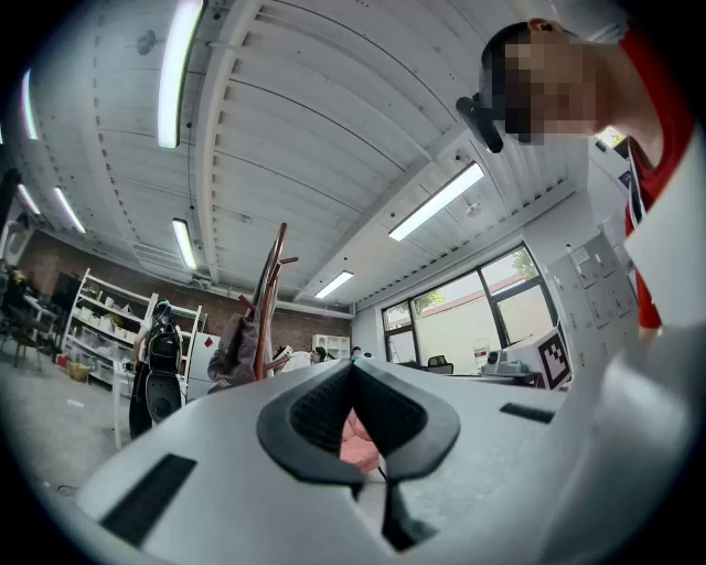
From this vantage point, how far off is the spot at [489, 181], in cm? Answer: about 158.3 centimeters
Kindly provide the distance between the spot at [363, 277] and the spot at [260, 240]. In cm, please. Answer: about 218.3 centimeters
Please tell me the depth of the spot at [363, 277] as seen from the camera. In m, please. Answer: about 3.663 meters
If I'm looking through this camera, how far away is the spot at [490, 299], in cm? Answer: about 250.6 centimeters
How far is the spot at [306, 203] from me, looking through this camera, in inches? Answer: about 74.9 inches
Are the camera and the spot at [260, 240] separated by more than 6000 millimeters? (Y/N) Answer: N
